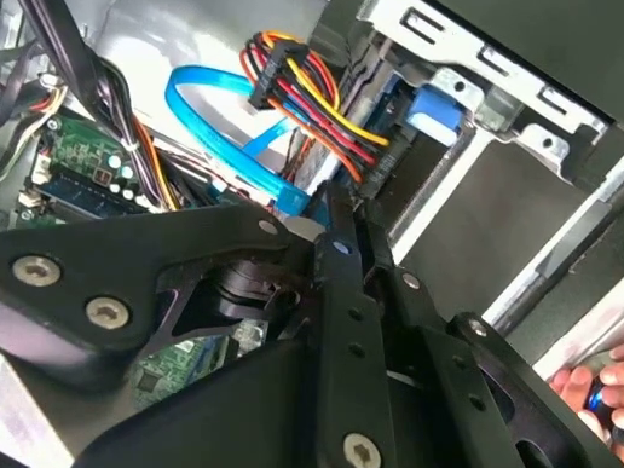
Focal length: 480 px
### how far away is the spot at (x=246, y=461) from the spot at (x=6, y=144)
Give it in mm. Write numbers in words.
Three hundred thirty-one millimetres

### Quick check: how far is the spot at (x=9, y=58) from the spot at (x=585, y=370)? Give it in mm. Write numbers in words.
Four hundred forty-two millimetres

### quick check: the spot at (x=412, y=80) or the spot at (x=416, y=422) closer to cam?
The spot at (x=416, y=422)

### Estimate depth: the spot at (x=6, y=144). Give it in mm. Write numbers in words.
Three hundred fifteen millimetres

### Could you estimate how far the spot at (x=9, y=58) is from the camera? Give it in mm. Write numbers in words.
Two hundred twenty-six millimetres

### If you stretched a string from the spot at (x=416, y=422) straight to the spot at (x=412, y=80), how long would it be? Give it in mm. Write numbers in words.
One hundred nine millimetres

